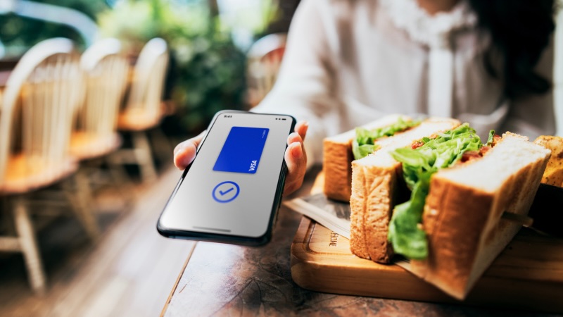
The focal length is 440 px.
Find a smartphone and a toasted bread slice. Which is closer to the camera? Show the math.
Smartphone: at (232, 181), depth ≈ 32.8 cm
Toasted bread slice: at (477, 211), depth ≈ 25.9 cm
Compare the depths: 25.9 < 32.8
Closer to the camera: toasted bread slice
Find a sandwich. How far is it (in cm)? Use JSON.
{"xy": [443, 202], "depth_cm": 26.8}
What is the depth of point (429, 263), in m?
0.282
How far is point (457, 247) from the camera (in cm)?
26.8
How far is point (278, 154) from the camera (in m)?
0.352
